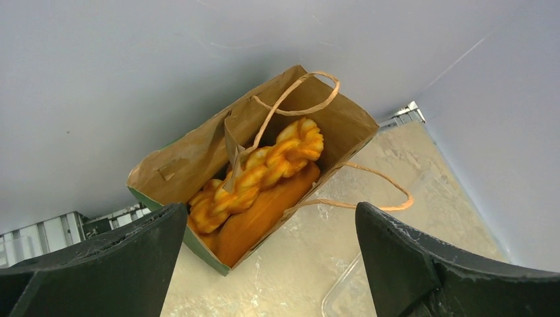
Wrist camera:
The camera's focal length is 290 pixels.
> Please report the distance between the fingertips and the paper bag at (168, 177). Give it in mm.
roughly 170 mm
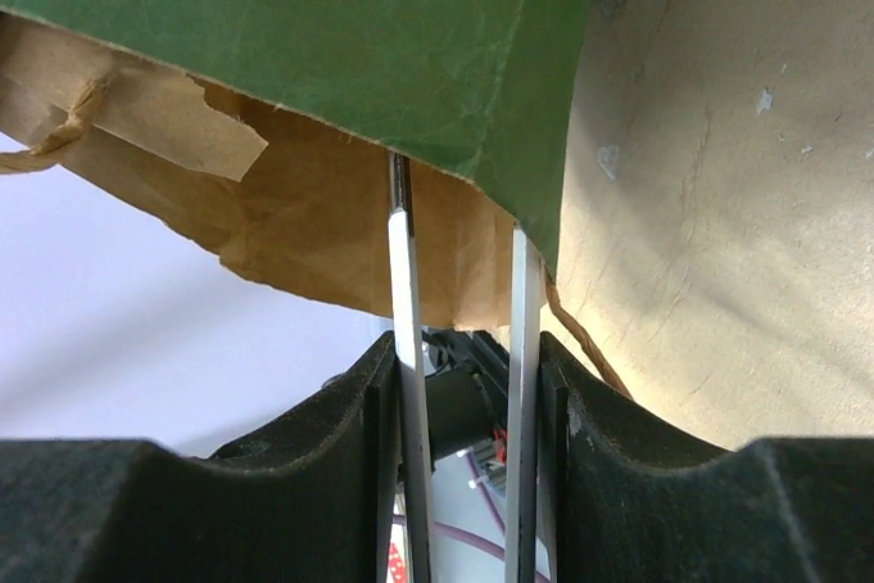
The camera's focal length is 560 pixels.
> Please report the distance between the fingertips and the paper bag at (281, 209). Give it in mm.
roughly 77 mm
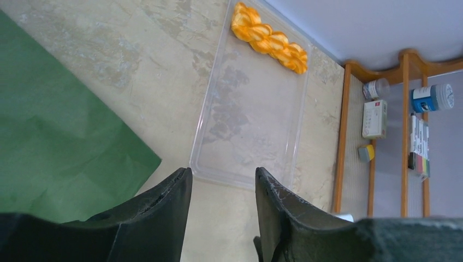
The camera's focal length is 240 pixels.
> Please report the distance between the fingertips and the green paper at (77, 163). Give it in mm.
roughly 147 mm
